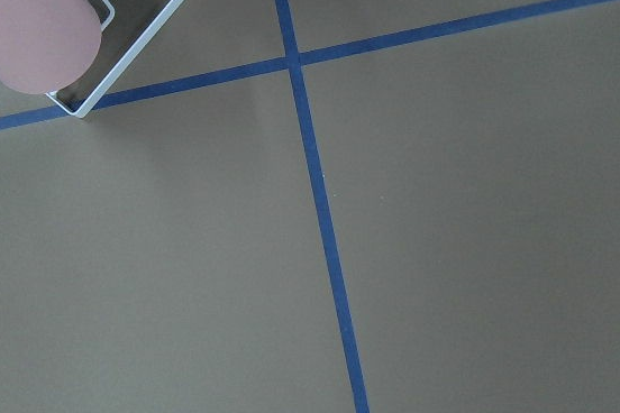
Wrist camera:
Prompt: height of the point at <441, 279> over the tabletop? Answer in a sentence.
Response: Its height is 0.000m.

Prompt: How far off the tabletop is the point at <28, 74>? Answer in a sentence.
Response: Its height is 0.087m.

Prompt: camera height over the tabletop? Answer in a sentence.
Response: It's 0.398m up.

